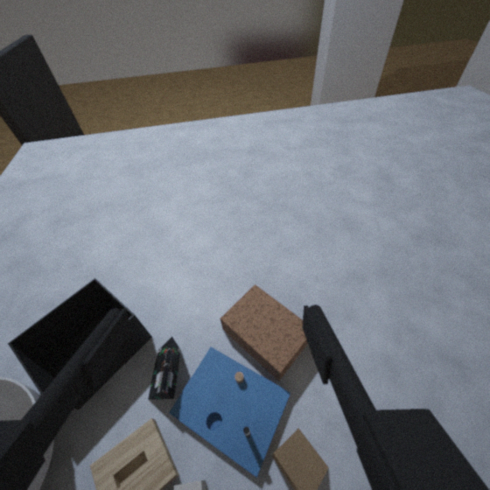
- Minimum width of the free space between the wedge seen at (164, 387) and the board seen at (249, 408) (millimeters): 8
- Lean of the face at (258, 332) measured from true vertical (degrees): 90
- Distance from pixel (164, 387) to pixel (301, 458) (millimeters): 166
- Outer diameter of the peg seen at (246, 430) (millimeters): 7
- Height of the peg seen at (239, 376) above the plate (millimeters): 12
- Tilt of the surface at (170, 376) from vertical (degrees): 1
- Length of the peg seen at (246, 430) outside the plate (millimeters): 40
